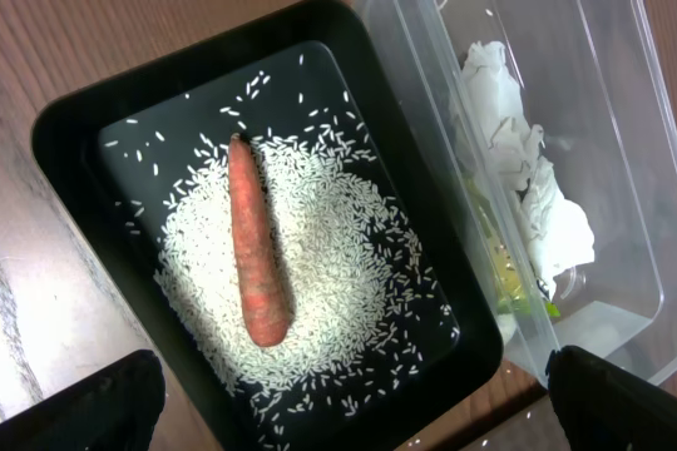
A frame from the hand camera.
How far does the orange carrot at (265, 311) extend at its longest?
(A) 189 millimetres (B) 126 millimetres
(B) 126 millimetres
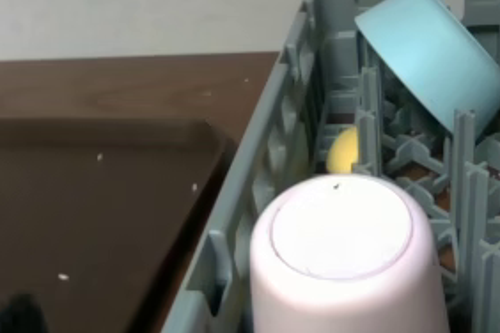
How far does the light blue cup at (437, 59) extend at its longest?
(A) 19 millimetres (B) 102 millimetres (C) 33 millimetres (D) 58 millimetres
(B) 102 millimetres
